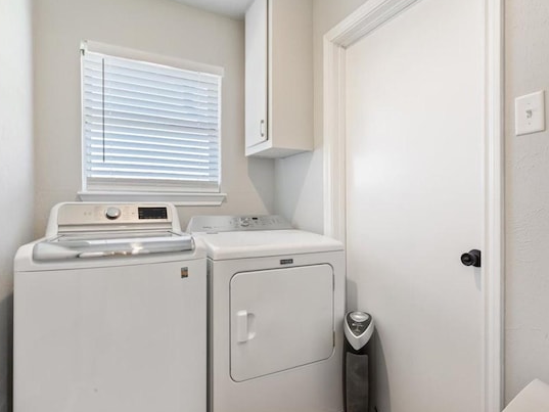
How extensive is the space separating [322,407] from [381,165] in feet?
4.06

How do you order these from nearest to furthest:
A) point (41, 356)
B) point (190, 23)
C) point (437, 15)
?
point (41, 356) → point (437, 15) → point (190, 23)

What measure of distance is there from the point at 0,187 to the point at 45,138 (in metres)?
0.74

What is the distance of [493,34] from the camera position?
101 centimetres

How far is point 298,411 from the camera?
4.70 ft

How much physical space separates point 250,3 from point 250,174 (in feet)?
3.74

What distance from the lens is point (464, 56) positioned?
1.20 meters

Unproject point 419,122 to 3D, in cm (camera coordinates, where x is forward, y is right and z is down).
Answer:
(138, 64, -37)

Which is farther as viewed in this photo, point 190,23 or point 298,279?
point 190,23

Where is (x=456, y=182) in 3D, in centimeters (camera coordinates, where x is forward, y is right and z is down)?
(123, 72, -9)

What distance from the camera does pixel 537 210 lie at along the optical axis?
0.93m

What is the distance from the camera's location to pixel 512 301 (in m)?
0.99

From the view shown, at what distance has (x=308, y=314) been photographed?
4.74 ft

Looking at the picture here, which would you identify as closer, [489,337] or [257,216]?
[489,337]

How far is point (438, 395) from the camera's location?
130 cm

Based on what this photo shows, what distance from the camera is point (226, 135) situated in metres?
2.17

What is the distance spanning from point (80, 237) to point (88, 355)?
1.82 feet

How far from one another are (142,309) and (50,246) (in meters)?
0.39

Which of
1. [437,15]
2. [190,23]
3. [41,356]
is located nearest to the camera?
[41,356]

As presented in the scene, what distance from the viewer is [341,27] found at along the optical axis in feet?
5.47

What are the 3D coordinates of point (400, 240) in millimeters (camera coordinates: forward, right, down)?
(1474, 599, 167)

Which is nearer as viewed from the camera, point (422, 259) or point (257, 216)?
point (422, 259)

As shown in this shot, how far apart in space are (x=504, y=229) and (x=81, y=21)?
235 centimetres
